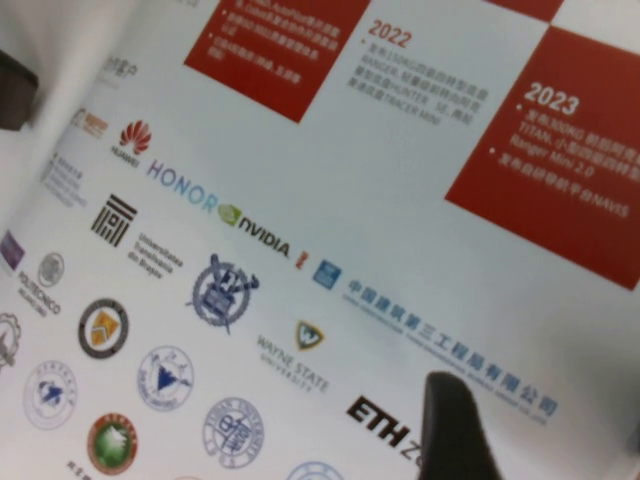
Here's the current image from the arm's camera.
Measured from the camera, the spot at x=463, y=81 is 157 mm away.
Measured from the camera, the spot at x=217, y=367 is 165 mm away.
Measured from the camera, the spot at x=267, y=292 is 164 mm away.
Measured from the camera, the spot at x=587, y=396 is 131 mm away.
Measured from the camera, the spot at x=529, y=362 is 137 mm away.
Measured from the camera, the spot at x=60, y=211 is 202 mm away.
